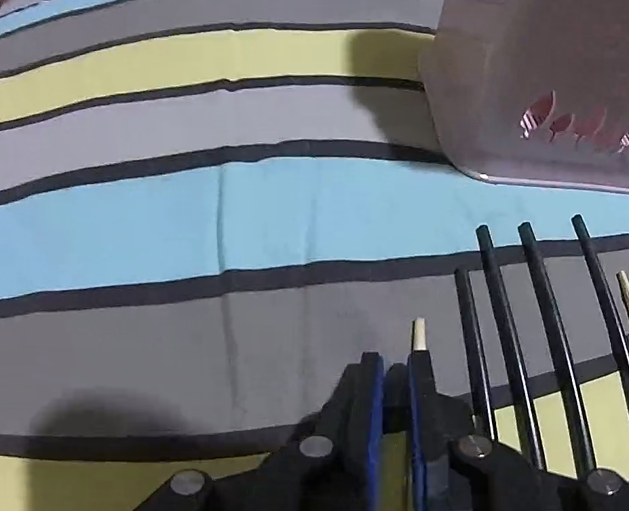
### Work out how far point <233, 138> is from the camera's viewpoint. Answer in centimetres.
Maybe 16.6 cm.

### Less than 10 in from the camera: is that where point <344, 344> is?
Yes.

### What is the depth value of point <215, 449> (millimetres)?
Maybe 112 mm.

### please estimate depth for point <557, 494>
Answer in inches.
Roughly 2.4 in from the viewpoint.

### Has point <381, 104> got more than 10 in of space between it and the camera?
No.

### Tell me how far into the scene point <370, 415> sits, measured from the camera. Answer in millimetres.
Depth: 88 mm.

